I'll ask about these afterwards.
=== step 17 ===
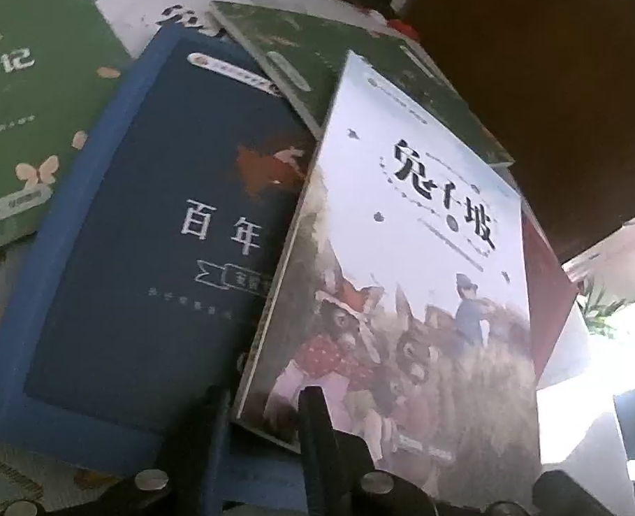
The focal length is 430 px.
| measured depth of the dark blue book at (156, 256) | 13.9 cm. |
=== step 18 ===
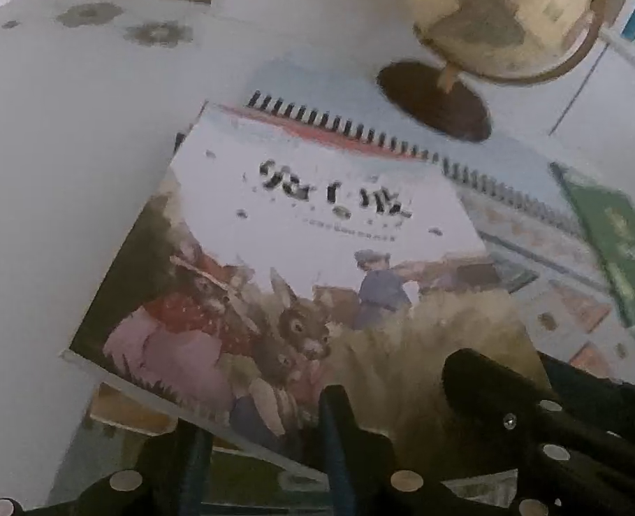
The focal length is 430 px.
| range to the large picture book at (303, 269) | 16.7 cm. |
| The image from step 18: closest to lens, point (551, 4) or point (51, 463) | Point (51, 463). |
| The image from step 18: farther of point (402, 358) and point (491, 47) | Point (491, 47). |
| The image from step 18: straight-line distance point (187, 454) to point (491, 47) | 37.4 cm. |
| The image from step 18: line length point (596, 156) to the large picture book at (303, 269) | 60.6 cm. |
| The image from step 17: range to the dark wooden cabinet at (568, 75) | 33.7 cm. |
